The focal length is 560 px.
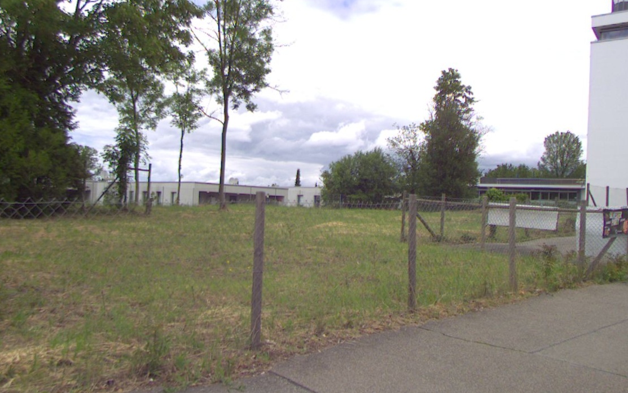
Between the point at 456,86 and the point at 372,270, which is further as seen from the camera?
the point at 456,86

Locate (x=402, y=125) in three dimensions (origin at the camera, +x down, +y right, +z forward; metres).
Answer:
(-6.93, 8.98, 57.75)

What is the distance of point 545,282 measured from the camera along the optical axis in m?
8.35

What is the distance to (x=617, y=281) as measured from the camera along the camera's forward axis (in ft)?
31.2

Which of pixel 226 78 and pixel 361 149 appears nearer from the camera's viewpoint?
pixel 226 78

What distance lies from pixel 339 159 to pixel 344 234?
38009 mm

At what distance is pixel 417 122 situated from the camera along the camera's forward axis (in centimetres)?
5616

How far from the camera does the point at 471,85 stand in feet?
200

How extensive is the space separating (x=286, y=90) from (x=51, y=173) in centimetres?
1455

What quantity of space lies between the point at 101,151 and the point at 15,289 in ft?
54.4

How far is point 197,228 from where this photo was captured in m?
15.7

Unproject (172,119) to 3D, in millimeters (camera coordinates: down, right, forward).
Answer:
(-4719, -9012, 35288)

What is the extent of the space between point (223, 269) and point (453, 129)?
166 feet

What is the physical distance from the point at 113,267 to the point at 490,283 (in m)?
5.45

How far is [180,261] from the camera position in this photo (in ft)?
30.2

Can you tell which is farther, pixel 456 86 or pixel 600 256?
pixel 456 86

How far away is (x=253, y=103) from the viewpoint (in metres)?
28.4

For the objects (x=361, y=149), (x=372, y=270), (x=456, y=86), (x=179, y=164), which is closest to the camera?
(x=372, y=270)

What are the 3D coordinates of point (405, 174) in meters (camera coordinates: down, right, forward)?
(-2.10, 9.03, 56.14)

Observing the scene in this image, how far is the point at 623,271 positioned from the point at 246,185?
5093cm

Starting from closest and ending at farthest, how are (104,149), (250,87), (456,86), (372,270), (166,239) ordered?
(372,270)
(166,239)
(104,149)
(250,87)
(456,86)

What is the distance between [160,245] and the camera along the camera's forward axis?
11548mm

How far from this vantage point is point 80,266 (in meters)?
8.06
